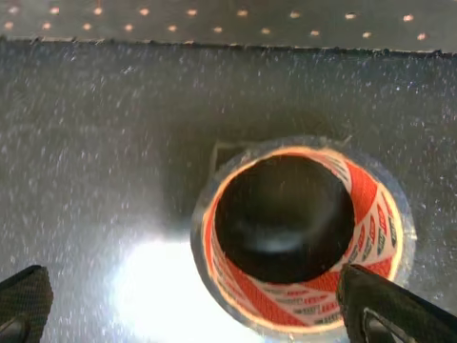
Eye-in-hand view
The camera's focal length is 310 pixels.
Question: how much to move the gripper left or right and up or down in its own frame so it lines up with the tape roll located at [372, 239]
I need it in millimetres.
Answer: 83 to the right and 23 down

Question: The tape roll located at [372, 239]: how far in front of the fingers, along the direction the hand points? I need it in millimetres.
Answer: 43

